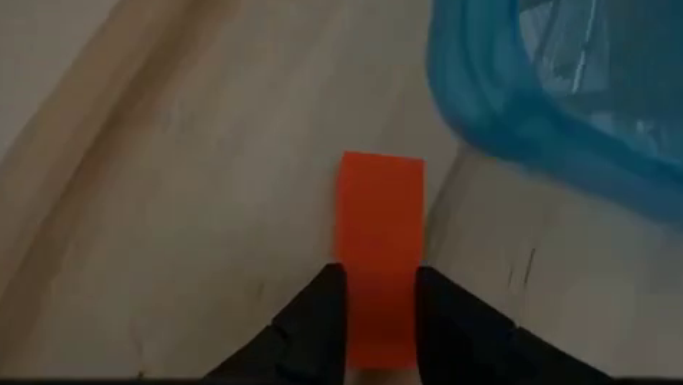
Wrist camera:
> hey which is further back, pixel (620, 38) or pixel (154, 45)
Pixel (620, 38).
> Give me the direct distance from pixel (431, 250) to pixel (210, 78).
2.6 in.
> What's the as-the-crow-flies distance from pixel (246, 213) to pixel (620, 38)?
4.6 in.
> I want to know how far pixel (541, 315) is from pixel (154, 45).
4.5 in.
> How far from the camera would you say pixel (210, 78) is?
4.3 in.
